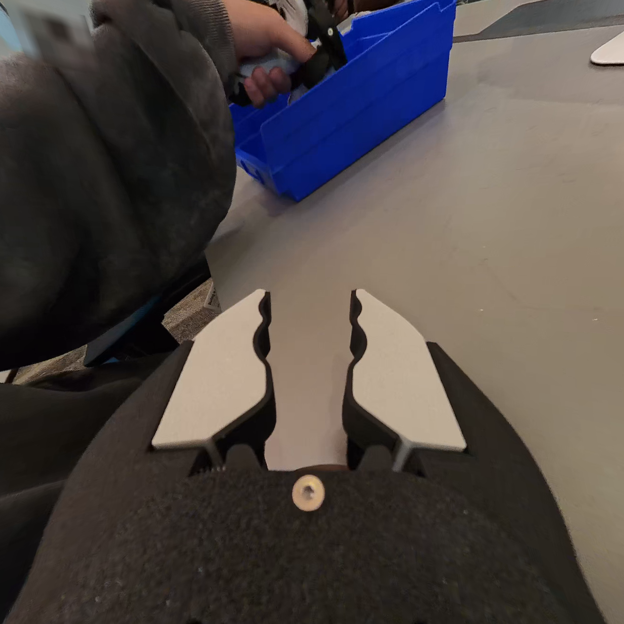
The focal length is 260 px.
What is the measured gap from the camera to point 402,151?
33.8 cm

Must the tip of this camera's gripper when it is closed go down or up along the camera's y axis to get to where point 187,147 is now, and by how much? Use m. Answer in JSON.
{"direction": "up", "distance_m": 0.160}

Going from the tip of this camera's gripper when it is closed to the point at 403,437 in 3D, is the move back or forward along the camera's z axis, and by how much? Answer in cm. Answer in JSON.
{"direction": "back", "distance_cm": 8.1}

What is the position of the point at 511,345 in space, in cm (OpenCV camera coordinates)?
(12.2, 2.1, 16.0)

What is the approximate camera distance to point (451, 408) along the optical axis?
70mm

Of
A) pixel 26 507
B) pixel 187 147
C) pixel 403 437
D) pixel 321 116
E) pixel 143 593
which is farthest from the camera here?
pixel 321 116

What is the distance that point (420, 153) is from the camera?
320 millimetres

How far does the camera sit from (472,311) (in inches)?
7.15

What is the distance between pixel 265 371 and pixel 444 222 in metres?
0.23

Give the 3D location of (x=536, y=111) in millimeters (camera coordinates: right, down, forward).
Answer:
(240, -215, 280)

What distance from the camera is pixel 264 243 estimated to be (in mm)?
338

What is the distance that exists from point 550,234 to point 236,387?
0.794ft

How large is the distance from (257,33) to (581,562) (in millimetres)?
450

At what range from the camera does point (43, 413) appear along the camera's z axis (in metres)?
0.21

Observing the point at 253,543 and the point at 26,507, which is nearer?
the point at 253,543

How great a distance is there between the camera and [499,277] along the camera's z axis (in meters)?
0.19

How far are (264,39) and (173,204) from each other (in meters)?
0.20

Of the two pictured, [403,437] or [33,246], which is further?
[33,246]

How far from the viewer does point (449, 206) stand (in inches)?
9.78

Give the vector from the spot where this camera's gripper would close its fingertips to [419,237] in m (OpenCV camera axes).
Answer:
(0.100, -0.059, 0.097)

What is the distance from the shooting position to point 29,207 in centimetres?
21.7

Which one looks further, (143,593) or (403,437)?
(403,437)

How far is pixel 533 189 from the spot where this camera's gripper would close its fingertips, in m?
0.22

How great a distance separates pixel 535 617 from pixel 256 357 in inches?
2.92

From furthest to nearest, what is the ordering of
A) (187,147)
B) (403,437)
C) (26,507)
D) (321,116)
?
(321,116) > (187,147) > (26,507) > (403,437)

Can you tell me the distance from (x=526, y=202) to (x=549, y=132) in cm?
10.6

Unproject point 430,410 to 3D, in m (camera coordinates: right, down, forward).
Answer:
(0.031, 0.026, 0.069)
